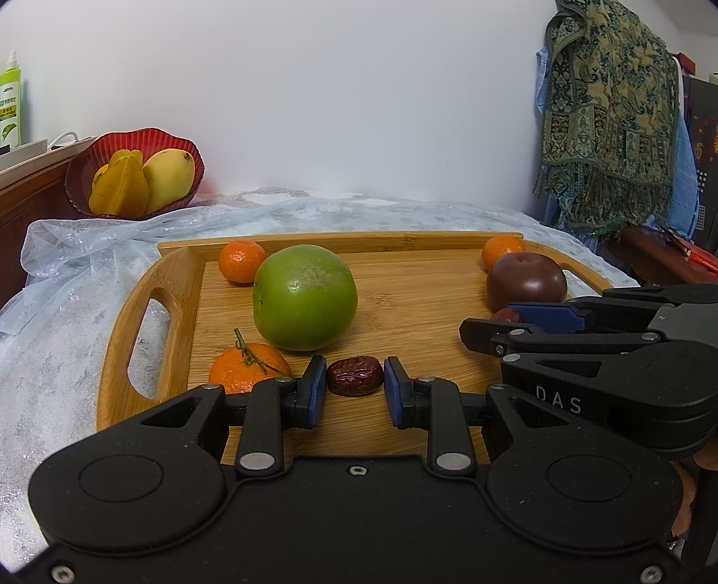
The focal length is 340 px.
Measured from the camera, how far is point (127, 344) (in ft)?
0.45

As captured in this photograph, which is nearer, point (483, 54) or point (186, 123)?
point (186, 123)

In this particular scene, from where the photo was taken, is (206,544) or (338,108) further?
(338,108)

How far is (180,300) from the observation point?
201mm

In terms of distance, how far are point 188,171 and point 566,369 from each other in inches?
17.58

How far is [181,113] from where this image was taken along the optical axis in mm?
483

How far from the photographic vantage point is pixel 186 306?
0.668ft

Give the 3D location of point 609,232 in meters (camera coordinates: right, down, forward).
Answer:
(0.574, -0.114, 0.601)

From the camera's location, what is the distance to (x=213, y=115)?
50.4 centimetres

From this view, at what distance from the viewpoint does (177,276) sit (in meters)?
0.21

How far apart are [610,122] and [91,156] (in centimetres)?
102.7

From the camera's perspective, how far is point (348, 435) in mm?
147

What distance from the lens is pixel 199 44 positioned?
426 mm

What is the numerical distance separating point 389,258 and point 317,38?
45.4cm

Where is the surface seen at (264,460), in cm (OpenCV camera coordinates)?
(-1.9, 3.7, 6.1)

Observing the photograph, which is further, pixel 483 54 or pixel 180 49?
pixel 483 54

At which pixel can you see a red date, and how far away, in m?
(355,375), 0.158 m

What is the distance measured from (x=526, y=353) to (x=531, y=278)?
0.12 metres
